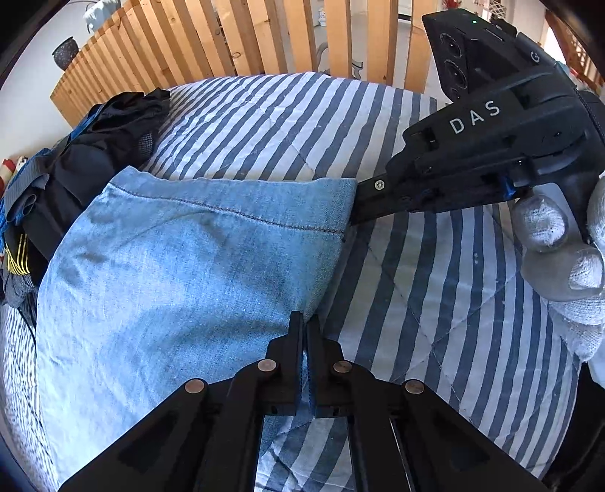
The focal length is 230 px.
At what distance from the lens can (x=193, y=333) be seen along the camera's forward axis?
0.134 m

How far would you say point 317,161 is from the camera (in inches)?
7.46

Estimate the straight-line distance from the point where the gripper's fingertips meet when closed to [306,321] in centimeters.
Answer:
0.8

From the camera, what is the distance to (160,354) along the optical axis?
130 mm

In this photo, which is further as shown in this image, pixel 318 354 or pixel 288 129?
pixel 288 129

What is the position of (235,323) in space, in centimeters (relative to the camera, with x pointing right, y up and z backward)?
(-4.1, -4.0, -13.2)

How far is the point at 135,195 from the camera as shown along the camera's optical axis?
17.9 cm

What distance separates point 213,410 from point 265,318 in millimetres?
69

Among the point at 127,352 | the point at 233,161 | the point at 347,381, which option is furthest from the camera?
the point at 233,161

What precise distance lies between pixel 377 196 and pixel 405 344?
0.090 m

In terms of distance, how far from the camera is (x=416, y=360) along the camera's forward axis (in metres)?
0.121

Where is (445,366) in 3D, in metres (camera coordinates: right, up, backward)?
(0.089, -0.070, -0.116)

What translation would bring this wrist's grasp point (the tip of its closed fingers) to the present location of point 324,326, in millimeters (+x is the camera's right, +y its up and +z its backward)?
(12, -8, -6)

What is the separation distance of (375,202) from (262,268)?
77 millimetres

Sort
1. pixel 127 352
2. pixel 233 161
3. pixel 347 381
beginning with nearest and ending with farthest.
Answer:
1. pixel 347 381
2. pixel 127 352
3. pixel 233 161

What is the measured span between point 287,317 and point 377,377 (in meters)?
0.065

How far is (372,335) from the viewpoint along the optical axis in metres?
0.131

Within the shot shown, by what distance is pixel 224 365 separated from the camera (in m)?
0.125

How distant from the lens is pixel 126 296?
0.484 ft

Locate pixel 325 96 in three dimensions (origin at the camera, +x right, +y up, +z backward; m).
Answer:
(0.025, 0.189, -0.232)

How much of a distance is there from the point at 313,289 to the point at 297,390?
0.066 meters

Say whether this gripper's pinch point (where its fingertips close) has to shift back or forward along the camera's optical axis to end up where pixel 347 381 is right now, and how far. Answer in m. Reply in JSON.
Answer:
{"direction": "back", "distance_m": 0.058}

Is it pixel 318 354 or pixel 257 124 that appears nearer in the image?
pixel 318 354

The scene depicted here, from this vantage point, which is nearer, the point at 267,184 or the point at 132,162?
the point at 267,184

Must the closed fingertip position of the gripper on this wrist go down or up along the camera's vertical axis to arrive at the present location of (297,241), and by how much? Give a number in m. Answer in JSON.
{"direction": "up", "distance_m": 0.043}

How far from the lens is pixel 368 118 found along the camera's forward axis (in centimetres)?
20.7

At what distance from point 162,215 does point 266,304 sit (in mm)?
121
